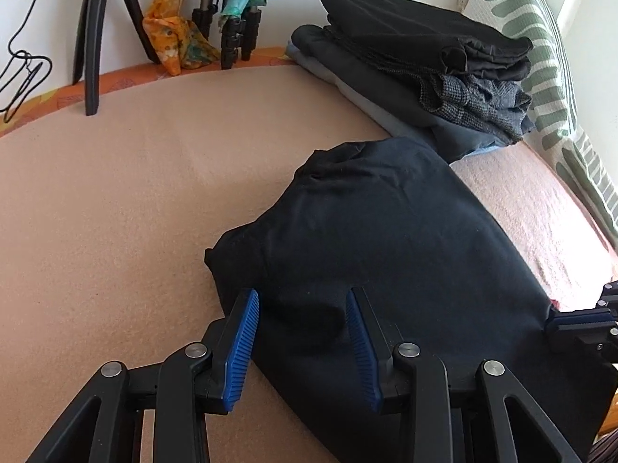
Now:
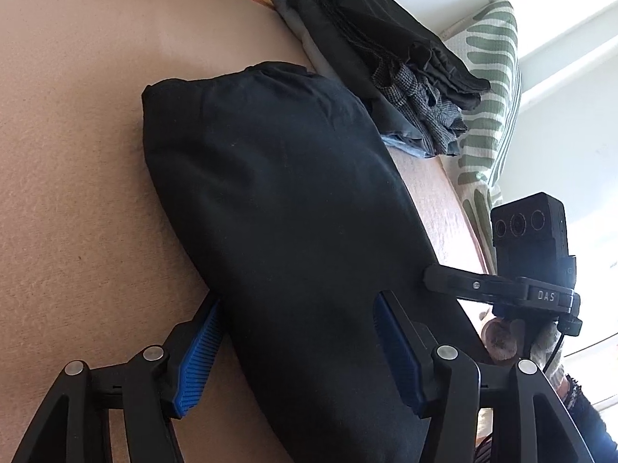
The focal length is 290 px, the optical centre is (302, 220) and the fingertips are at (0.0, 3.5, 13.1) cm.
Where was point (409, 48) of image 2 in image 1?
[441, 57]
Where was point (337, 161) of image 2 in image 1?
[416, 242]
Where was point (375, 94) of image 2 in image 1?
[432, 121]
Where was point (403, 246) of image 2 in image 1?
[506, 300]
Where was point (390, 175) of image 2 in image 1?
[478, 219]
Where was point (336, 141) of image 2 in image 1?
[411, 217]
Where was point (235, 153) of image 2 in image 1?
[314, 300]
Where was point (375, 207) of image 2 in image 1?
[469, 270]
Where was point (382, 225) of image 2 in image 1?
[480, 288]
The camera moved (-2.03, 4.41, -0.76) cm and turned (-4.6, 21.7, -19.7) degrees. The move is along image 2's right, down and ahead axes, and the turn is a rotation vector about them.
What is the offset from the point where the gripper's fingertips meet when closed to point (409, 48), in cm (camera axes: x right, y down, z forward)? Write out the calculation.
Same point in image 1: (441, 57)
Lens distortion: too large to triangulate
Estimated depth ≈ 21.9 cm
Right of the camera ≈ 9.8 cm
Down from the camera ≈ -15.8 cm
Offset = (right, down, depth) − fingertips = (9.8, -15.8, 21.9) − (0.0, 3.5, 13.1) = (9.8, -19.3, 8.8) cm
Would the fingertips close on that exact spot? no
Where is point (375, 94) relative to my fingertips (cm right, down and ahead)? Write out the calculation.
Same point in image 1: (432, 121)
Lens distortion: too large to triangulate
Estimated depth ≈ 25.2 cm
Right of the camera ≈ 6.9 cm
Down from the camera ≈ -12.0 cm
Offset = (right, down, depth) − fingertips = (6.9, -12.0, 25.2) − (0.0, 3.5, 13.1) = (6.9, -15.5, 12.1) cm
Would the fingertips close on that exact spot? no
